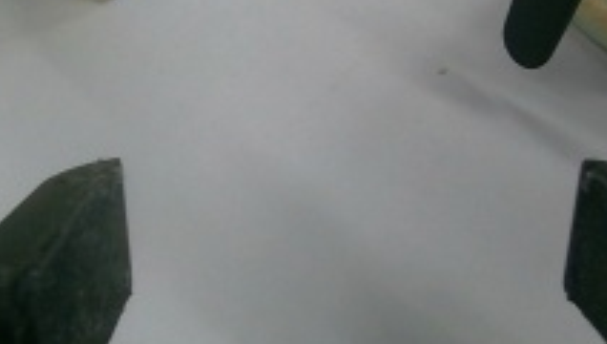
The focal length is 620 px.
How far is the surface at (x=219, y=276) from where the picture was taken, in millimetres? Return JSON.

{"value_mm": 159}

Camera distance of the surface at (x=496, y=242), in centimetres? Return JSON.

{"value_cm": 15.7}

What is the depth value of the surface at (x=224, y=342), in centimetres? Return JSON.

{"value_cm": 15.0}

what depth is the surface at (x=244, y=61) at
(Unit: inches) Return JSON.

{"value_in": 7.7}

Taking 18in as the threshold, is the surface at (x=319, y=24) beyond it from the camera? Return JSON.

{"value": false}

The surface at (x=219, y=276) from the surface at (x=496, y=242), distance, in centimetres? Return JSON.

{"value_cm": 7.1}

